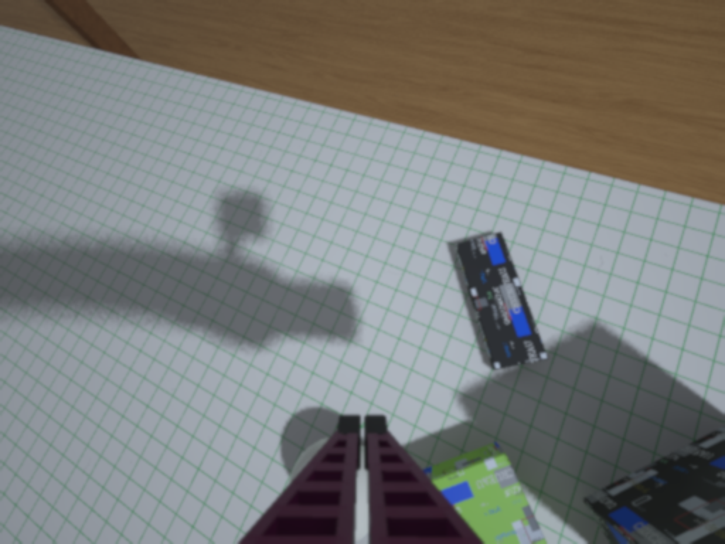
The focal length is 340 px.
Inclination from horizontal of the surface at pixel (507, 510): 0°
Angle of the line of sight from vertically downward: 20°
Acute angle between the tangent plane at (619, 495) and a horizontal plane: 90°
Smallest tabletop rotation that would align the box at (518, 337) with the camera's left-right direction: 78°
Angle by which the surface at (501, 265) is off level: 0°
